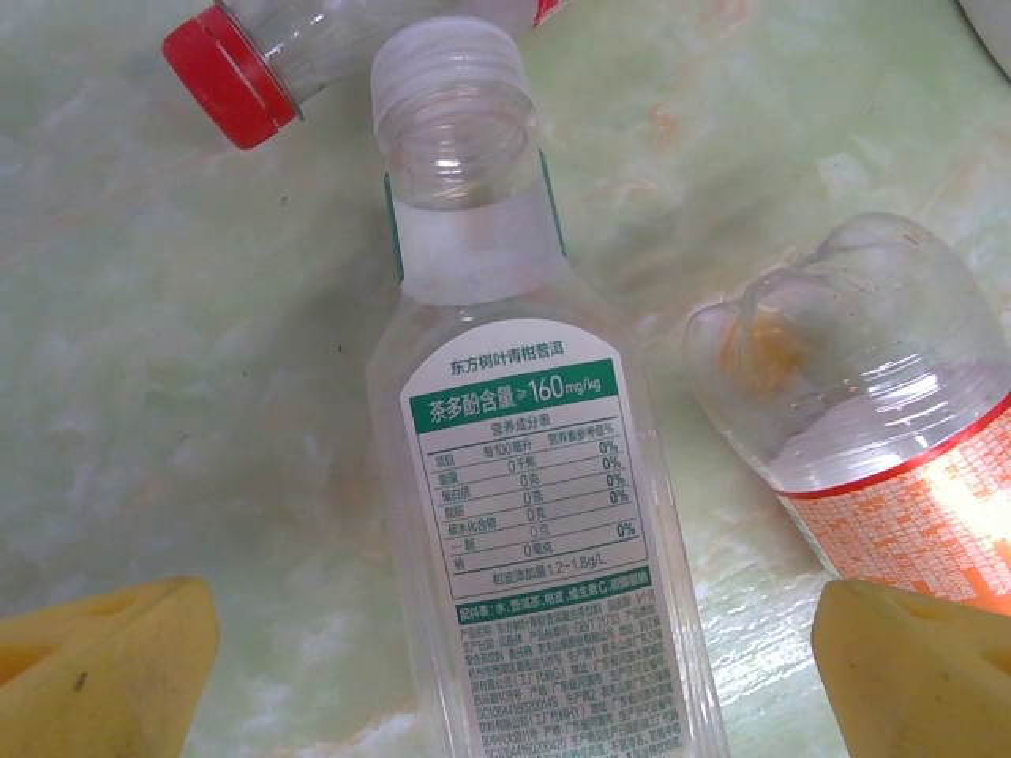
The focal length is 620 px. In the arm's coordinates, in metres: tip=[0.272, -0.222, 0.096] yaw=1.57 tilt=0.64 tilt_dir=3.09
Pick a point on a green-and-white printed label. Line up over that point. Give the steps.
Green-and-white printed label: at (525, 449)
Spot straight below the gripper: (509, 553)
Error right in the picture ≈ 0.003 m
Error up in the picture ≈ 0.019 m
Picture right, in the arm's axes = (cos(yaw), sin(yaw)) = (cos(1.57), sin(1.57)) = (0.001, 1.000)
Picture up, in the arm's axes = (-sin(yaw), cos(yaw)) = (-1.000, 0.001)
Move = error right * picture right + error up * picture up = 0.003 * (0.001, 1.000) + 0.019 * (-1.000, 0.001) = (-0.019, 0.003) m
New position = tip + move = (0.272, -0.222) + (-0.019, 0.003) = (0.253, -0.219) m
Length of the move = sqrt((-0.019)^2 + 0.003^2) = 0.019 m
Lined up before the move (within 0.02 m)? 0.019 < 0.02, so yes
